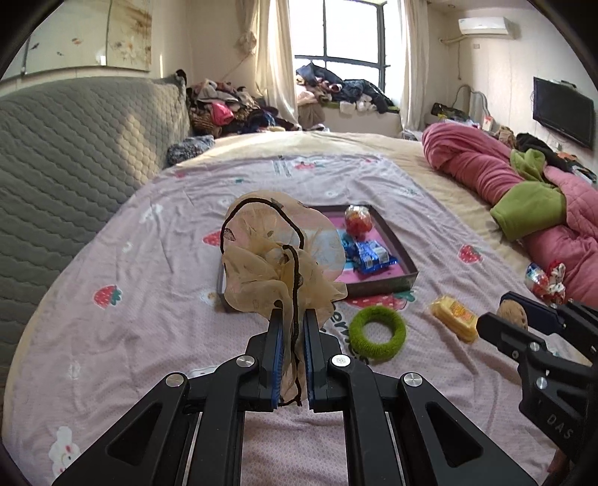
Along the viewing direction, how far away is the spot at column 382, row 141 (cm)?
129.0 centimeters

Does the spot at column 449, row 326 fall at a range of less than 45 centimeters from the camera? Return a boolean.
true

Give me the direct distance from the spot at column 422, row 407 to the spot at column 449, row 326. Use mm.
273 millimeters

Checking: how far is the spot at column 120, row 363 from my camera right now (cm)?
21.9 centimeters

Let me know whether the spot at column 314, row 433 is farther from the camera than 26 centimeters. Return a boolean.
false

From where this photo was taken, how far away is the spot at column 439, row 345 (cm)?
24.3 centimeters

